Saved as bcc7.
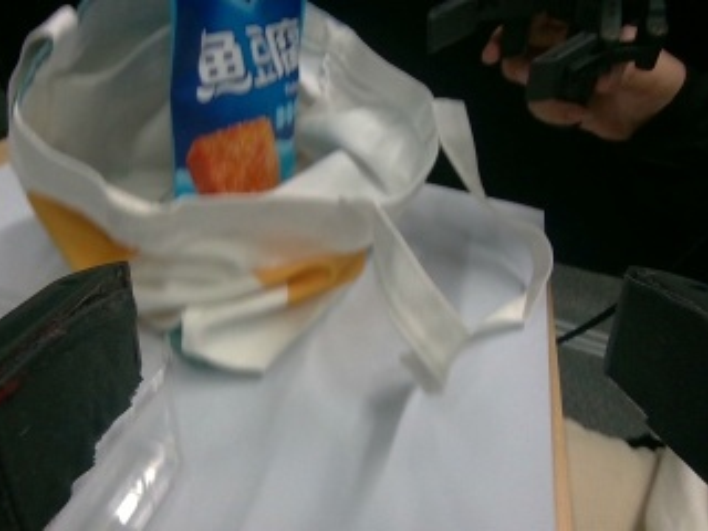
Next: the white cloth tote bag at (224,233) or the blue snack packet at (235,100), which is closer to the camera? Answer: The white cloth tote bag is closest.
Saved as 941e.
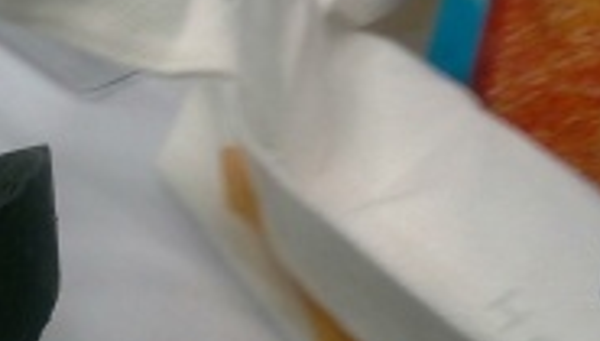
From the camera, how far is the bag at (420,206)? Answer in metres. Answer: It's roughly 0.180m from the lens.
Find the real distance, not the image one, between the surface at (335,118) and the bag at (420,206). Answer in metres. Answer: Roughly 0.055m.
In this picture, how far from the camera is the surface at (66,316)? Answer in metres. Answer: Roughly 0.216m from the viewpoint.
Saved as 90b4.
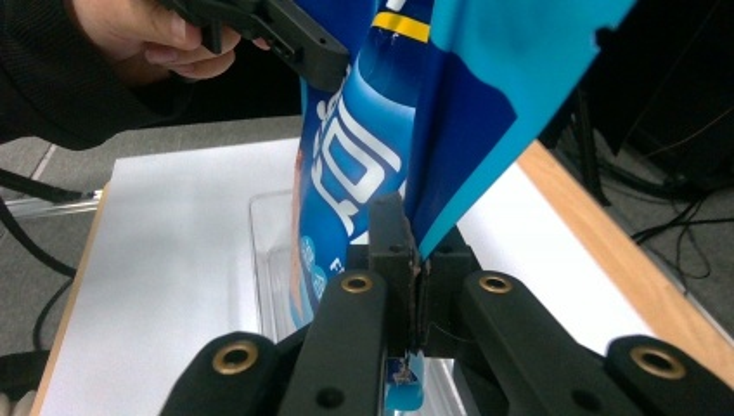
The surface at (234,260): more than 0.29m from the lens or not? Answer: yes
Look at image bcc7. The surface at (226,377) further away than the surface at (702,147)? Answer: no
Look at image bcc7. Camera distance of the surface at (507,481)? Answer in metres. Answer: 0.252m or so.
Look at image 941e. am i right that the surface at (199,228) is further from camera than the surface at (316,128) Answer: yes
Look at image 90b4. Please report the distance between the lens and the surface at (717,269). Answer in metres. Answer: Looks like 1.156m.
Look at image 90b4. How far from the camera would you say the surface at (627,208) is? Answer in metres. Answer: 1.315m.
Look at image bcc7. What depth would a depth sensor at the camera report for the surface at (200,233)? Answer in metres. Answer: Roughly 0.243m.
